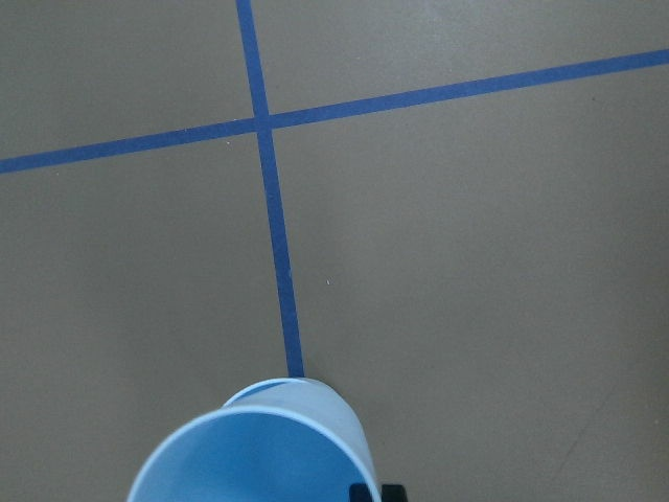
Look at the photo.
measured depth of the point at x=596, y=169: 30.9 centimeters
measured depth of the point at x=248, y=63: 32.8 centimeters
measured depth of the point at x=496, y=258: 30.5 centimeters
measured depth of the point at x=431, y=25: 32.5 centimeters
measured depth of the point at x=391, y=391: 29.7 centimeters
measured depth of the point at x=651, y=103: 31.3 centimeters
the point at x=431, y=25 ↔ the point at x=651, y=103 distance: 15.2 centimeters
